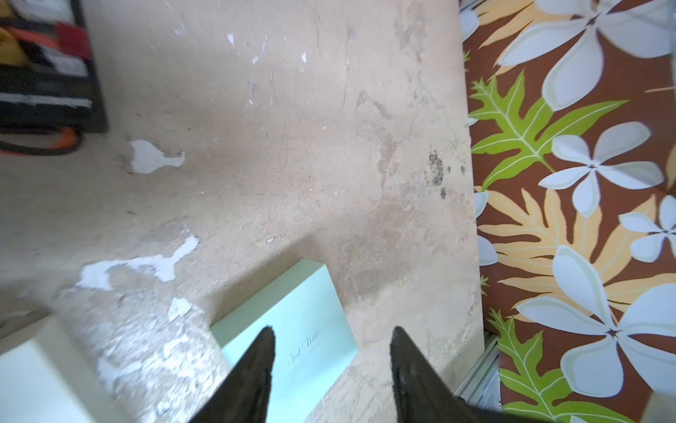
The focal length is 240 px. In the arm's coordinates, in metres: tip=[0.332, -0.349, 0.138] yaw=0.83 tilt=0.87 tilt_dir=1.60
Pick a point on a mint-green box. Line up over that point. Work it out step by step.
Mint-green box: pixel (303, 314)
Going straight down, the gripper lands at: (234, 288)
Offset right in the image: about 0.042 m
Offset up in the image: about -0.020 m
Image right, in the arm's axes = (cos(yaw), sin(yaw)) = (cos(0.83), sin(0.83)) = (0.675, 0.738)
Image up, in the arm's axes = (-sin(yaw), cos(yaw)) = (-0.738, 0.675)
Move = offset right * image right + offset up * image up = 0.042 * (0.675, 0.738) + (-0.020) * (-0.738, 0.675) = (0.043, 0.017) m
Target = tip + move = (0.332, -0.349) + (0.043, 0.017) = (0.375, -0.332) m
Distance to move = sqrt(0.043^2 + 0.017^2) = 0.046 m
Lined up already (within 0.02 m)? 0.046 >= 0.02, so no
